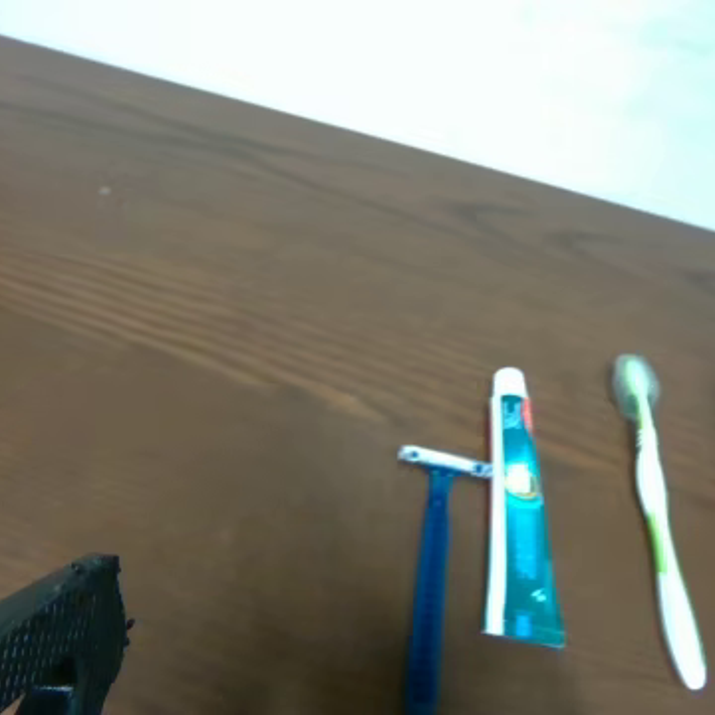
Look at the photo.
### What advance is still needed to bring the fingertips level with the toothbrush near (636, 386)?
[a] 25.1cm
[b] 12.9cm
a

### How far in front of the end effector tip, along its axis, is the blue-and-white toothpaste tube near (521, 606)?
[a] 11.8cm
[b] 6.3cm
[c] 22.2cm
a

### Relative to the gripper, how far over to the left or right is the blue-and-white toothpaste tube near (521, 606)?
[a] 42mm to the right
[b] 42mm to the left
a

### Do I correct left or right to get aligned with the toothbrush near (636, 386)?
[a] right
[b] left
a

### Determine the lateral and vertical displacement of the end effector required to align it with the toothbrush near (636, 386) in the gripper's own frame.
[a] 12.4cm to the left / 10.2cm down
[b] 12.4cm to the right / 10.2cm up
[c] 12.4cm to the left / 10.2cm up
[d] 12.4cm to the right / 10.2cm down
d

